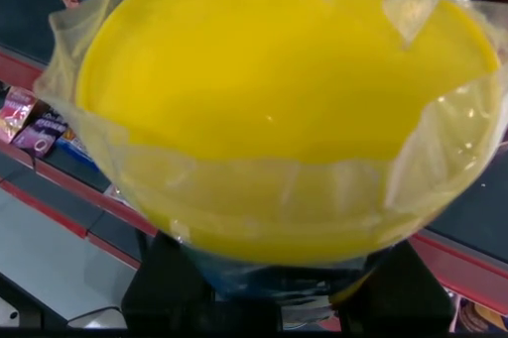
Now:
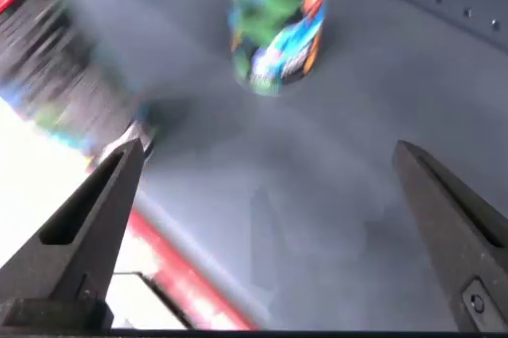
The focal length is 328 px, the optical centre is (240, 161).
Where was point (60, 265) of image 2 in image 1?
on the gripper
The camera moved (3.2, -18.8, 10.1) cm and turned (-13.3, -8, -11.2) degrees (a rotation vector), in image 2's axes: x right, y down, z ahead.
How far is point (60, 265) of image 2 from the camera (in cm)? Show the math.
Same point in image 1: it moves with the camera, so can't triangulate
Depth by eye ≈ 7.1 cm
